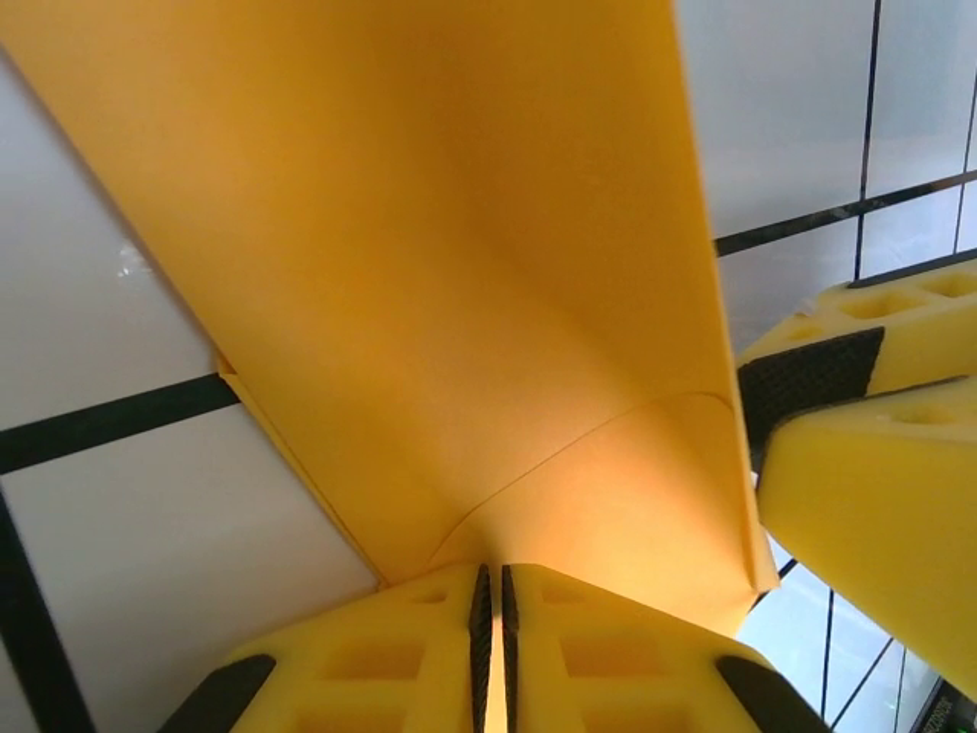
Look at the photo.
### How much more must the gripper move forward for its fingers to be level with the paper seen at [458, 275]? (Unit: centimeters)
0.7 centimeters

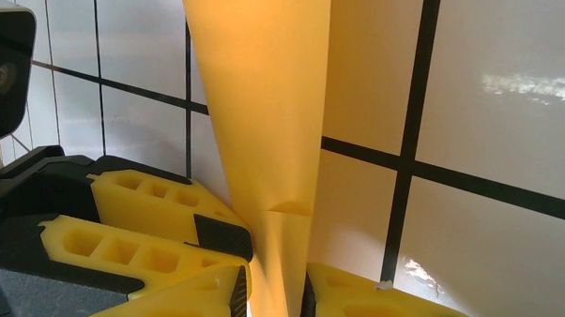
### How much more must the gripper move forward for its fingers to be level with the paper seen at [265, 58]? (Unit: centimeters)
4.3 centimeters

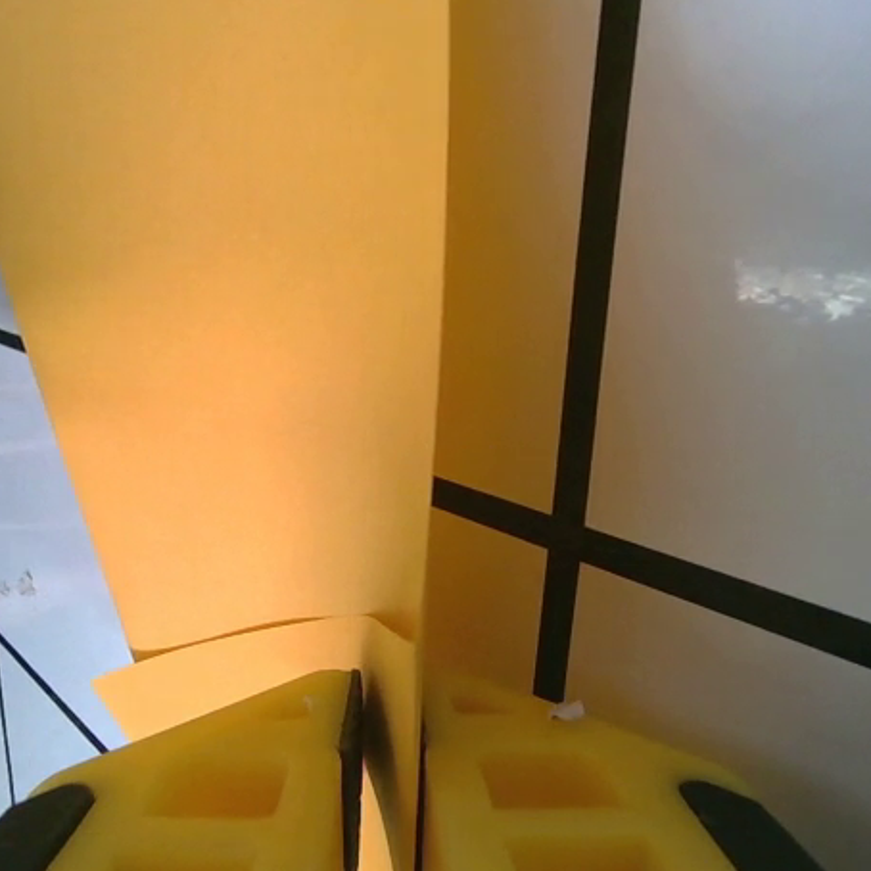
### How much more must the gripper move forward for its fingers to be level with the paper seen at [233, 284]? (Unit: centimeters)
3.7 centimeters

